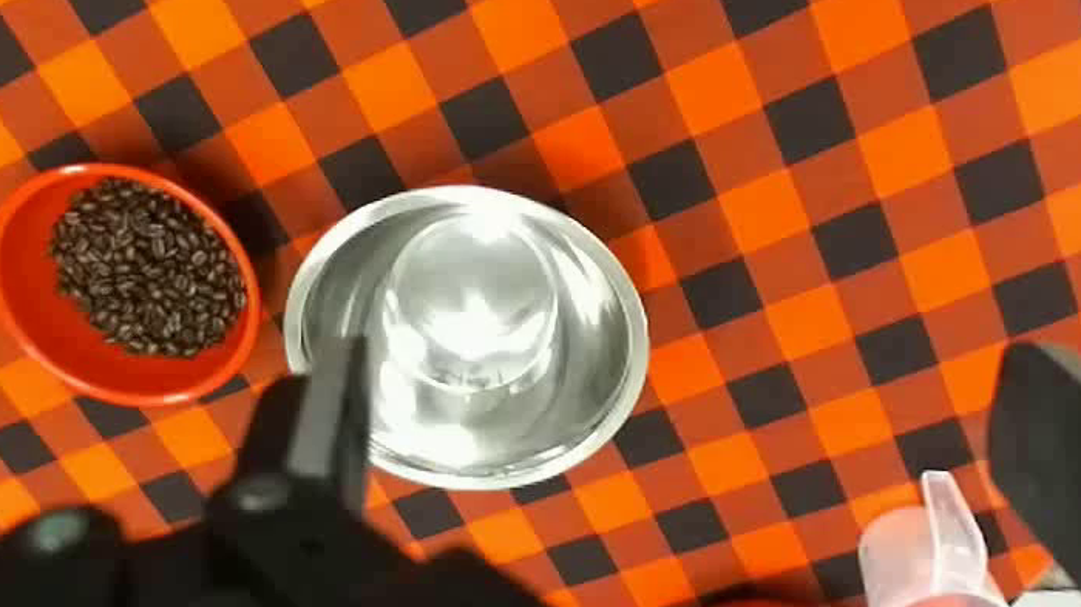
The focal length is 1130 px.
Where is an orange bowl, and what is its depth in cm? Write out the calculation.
Pixel: (28, 266)
Edges: (18, 188), (229, 378)
Apparent span = sqrt((229 - 18)^2 + (378 - 188)^2) = 284 px
Physical span: about 16.0 cm
Depth = focal length * physical span / apparent span = 1130 * 16.0 / 284 = 63.7 cm
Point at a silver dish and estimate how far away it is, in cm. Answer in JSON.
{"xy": [474, 312], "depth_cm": 68.6}
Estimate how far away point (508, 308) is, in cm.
68.0
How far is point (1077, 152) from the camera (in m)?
0.607
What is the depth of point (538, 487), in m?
0.762
